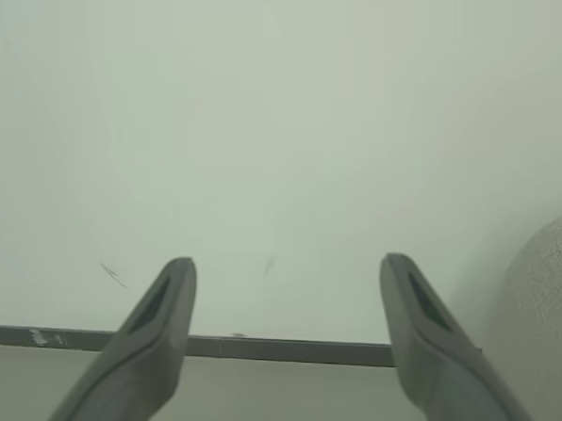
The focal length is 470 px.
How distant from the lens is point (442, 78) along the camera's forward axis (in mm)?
498

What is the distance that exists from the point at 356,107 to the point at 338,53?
0.06 meters

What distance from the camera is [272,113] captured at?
54.8 cm

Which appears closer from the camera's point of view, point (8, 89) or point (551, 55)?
point (551, 55)

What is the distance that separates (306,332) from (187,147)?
336mm

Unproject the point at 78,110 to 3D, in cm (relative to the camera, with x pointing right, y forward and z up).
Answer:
(-25.7, 59.1, 12.8)

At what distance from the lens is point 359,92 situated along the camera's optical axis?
0.52 m

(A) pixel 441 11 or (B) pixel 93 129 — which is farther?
(B) pixel 93 129

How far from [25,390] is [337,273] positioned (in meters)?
0.57

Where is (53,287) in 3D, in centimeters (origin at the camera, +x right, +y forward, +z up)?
(-38.6, 75.9, -13.1)

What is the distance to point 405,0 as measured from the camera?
470mm

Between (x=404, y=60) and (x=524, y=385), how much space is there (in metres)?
0.33

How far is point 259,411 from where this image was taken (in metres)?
0.67

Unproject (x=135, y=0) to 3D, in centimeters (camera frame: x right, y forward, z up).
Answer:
(-15.8, 51.4, 22.9)

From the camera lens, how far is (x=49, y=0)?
0.53 meters

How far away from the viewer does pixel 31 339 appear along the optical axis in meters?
0.83

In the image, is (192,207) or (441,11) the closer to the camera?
(441,11)

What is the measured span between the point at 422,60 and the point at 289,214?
0.24 metres

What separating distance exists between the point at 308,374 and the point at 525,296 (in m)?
0.39

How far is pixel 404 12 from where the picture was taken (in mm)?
475

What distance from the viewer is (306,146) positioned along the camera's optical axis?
55.9 centimetres
